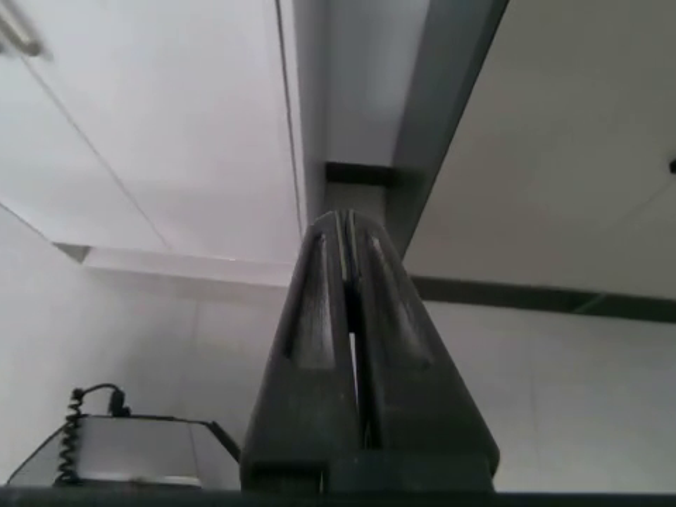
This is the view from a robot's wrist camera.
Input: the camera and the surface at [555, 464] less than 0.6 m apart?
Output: no
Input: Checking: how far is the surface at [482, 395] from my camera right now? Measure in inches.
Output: ~41.0 in
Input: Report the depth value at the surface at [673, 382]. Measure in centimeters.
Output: ~109.8 cm
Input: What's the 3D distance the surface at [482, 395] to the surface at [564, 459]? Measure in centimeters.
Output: ~22.2 cm
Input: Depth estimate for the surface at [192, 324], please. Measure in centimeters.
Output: ~101.4 cm
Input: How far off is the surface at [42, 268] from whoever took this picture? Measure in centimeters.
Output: ~102.4 cm
